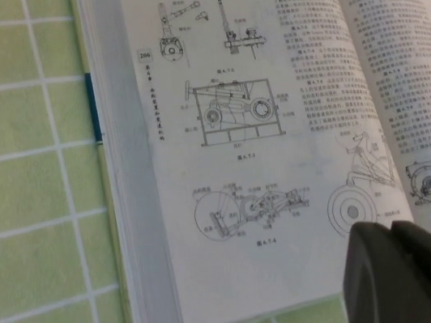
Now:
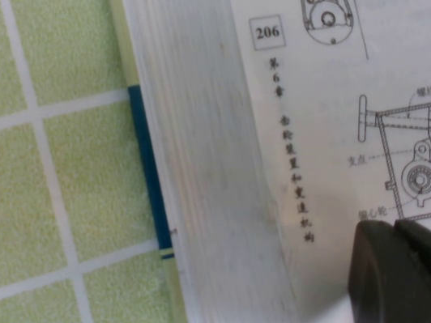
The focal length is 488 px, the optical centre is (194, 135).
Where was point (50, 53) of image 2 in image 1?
[51, 57]
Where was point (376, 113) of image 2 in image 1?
[193, 88]
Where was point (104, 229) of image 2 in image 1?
[72, 132]
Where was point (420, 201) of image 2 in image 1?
[212, 125]
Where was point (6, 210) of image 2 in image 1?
[28, 120]
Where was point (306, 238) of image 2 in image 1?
[160, 138]
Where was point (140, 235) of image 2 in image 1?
[87, 135]
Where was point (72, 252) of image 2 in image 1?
[57, 140]
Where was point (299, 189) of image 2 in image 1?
[158, 118]
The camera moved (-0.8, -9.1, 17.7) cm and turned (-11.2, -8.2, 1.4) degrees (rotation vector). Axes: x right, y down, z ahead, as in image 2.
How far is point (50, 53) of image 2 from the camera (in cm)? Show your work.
In image 1: (51, 57)
Lens distortion: small
With the camera's turn undone = (51, 57) rotated by (11.2, 8.2, -1.4) degrees = (116, -38)
Shift in y = -38 − 53 = -91 px
Pixels from centre = -38 − 135 = -173 px
Depth = (focal length × move down − pixels from centre × move ahead) ÷ shift = (488 × (-9.1) − (-173) × 17.7) ÷ (-91) = (-4440.8 − (-3062.1)) ÷ (-91) = -1378.7 ÷ (-91) = 15.2 cm
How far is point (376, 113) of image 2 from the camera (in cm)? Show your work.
In image 1: (193, 88)
Lens distortion: small
With the camera's turn undone = (193, 88) rotated by (11.2, 8.2, -1.4) degrees = (262, -13)
Shift in y = -13 − 113 = -126 px
Pixels from centre = -13 − 135 = -148 px
Depth = (focal length × move down − pixels from centre × move ahead) ÷ shift = (488 × (-9.1) − (-148) × 17.7) ÷ (-126) = (-4440.8 − (-2619.6)) ÷ (-126) = -1821.2 ÷ (-126) = 14.5 cm
